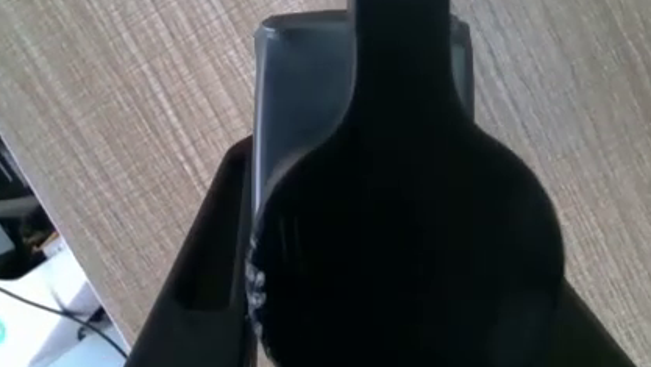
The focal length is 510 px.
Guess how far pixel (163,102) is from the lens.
0.186m
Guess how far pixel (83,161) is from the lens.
0.187m
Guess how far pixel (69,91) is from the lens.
0.185m
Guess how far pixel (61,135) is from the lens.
0.187m
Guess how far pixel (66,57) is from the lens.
0.184m
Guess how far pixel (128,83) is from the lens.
0.186m
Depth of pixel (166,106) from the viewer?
0.186m
